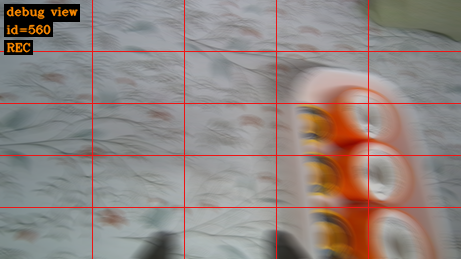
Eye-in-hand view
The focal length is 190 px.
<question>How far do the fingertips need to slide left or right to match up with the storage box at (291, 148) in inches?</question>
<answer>3.3 in right</answer>
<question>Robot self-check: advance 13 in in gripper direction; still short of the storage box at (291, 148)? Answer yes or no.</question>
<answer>No</answer>
